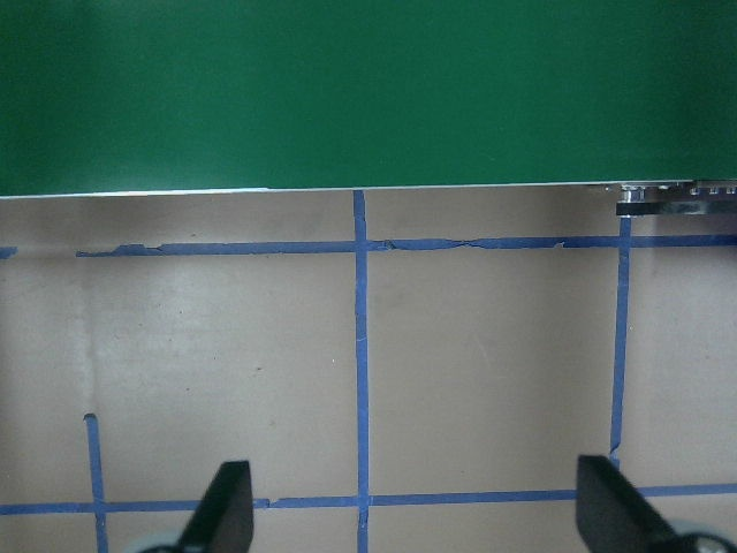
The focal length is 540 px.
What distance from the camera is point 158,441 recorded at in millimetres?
498

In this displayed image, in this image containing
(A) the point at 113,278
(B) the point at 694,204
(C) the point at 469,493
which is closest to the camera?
(B) the point at 694,204

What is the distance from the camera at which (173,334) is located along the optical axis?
485 mm

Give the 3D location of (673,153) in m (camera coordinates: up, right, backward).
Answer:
(0.092, 0.226, -0.400)

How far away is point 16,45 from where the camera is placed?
1.238 feet

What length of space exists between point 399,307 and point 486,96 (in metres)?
0.195

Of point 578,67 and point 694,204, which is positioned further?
point 694,204

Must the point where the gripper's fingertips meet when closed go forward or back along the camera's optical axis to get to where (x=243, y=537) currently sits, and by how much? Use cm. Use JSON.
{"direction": "back", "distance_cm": 2.3}

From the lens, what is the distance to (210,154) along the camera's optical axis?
1.276 feet

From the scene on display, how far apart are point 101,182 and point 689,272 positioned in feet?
1.647

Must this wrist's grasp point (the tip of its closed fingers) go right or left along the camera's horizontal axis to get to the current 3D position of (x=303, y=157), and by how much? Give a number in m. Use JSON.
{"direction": "left", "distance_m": 0.061}

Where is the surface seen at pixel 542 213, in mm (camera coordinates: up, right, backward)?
(56, 154, -479)

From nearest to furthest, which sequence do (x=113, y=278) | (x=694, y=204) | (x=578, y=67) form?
(x=578, y=67), (x=694, y=204), (x=113, y=278)

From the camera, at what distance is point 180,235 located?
0.473 m

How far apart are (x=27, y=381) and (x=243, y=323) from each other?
0.676 ft

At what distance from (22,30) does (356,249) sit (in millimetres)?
296

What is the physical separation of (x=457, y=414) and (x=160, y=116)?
1.169 feet

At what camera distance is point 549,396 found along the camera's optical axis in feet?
1.647

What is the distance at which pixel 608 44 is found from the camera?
15.38 inches

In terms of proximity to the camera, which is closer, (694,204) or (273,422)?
(694,204)

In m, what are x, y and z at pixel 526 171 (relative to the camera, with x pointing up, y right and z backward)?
(0.078, 0.116, -0.398)

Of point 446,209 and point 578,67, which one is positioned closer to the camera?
point 578,67

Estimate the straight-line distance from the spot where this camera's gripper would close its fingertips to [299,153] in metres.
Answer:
0.281

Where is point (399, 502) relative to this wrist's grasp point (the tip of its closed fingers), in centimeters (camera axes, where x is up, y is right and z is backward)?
(-15.9, 1.5, -35.2)

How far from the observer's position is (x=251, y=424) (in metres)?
0.498

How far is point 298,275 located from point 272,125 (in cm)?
14.4

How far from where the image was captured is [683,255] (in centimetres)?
48.8
